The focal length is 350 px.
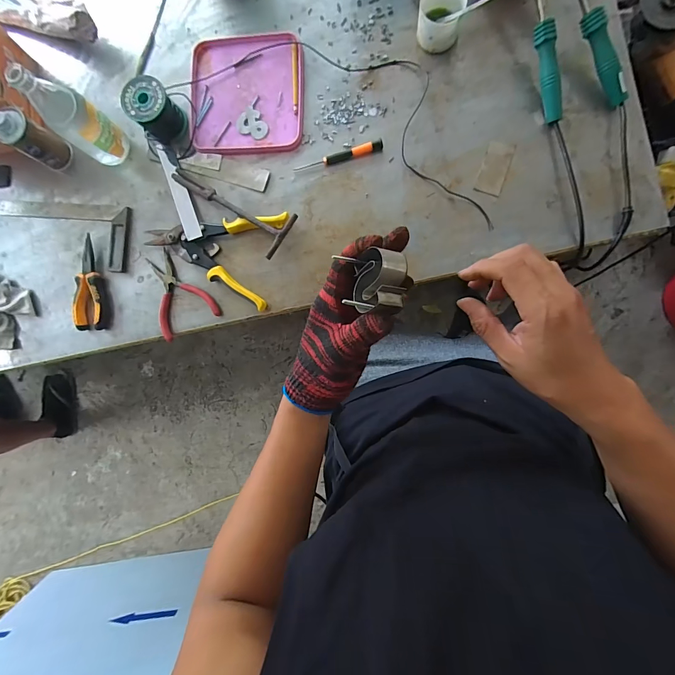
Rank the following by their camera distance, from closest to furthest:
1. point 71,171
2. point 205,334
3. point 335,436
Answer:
point 335,436, point 71,171, point 205,334

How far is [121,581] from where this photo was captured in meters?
1.469

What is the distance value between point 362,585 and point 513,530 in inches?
4.93

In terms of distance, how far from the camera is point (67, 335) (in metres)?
0.622

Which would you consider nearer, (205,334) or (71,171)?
(71,171)

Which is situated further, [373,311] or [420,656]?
[373,311]

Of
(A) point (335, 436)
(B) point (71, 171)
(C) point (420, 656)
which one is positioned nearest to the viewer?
(C) point (420, 656)

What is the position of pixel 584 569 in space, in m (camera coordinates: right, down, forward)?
(0.166, 0.155, 0.235)

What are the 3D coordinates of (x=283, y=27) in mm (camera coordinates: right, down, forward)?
(-88, -509, 575)

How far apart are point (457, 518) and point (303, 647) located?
0.143 meters

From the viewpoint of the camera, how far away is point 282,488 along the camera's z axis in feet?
1.138

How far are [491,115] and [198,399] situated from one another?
1280mm

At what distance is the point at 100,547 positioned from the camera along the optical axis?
1397mm

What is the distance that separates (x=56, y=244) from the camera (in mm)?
615

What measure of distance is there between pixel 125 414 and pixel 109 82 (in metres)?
1.182

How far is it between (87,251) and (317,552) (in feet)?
1.999

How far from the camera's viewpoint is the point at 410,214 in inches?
21.67

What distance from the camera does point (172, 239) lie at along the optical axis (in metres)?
0.574

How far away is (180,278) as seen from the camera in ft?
1.955

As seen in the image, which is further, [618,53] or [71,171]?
[71,171]

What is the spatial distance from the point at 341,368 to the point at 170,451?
130.0cm

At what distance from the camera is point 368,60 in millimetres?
560

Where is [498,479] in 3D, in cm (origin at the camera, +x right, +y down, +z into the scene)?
(14.7, 12.9, 32.0)
